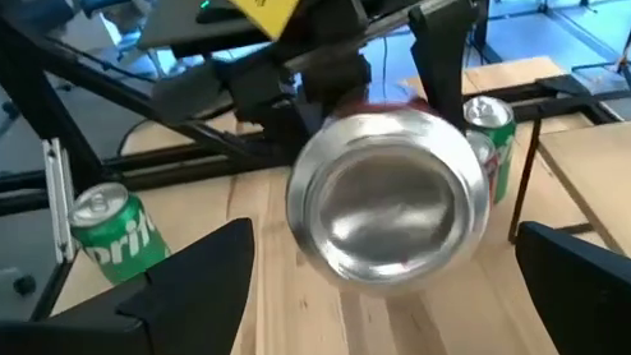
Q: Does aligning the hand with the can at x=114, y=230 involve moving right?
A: no
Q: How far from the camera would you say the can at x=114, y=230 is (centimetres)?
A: 38.3 cm
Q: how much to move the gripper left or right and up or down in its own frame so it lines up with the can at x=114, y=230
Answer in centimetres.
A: left: 23.7 cm, down: 13.6 cm
